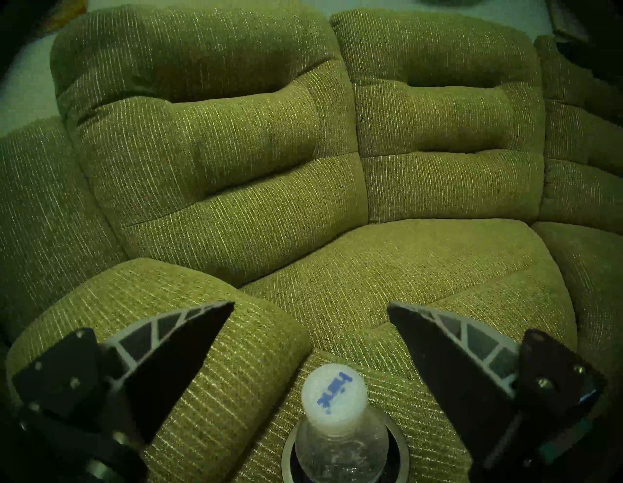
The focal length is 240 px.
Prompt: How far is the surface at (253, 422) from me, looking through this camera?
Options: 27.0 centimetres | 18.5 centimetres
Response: 18.5 centimetres

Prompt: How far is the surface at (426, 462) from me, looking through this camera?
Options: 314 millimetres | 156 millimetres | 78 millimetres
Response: 156 millimetres

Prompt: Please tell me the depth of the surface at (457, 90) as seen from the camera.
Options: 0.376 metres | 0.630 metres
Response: 0.630 metres

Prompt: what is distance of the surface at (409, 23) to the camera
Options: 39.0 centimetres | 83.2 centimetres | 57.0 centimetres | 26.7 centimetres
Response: 57.0 centimetres

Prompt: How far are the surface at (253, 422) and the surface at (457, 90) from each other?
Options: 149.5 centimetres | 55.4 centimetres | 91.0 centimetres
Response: 91.0 centimetres

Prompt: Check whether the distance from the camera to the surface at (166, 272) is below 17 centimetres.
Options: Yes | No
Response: No

